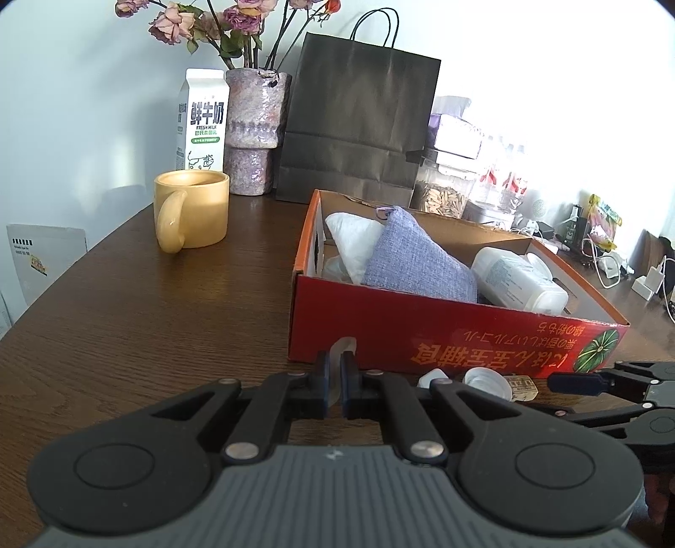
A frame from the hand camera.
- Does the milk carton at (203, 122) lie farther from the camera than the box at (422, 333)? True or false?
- True
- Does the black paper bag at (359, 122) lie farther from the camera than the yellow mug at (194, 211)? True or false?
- True
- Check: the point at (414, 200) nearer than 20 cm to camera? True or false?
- False
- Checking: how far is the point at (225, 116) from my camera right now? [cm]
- 46 cm
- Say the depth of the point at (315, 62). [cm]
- 46 cm
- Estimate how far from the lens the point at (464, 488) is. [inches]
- 2 in
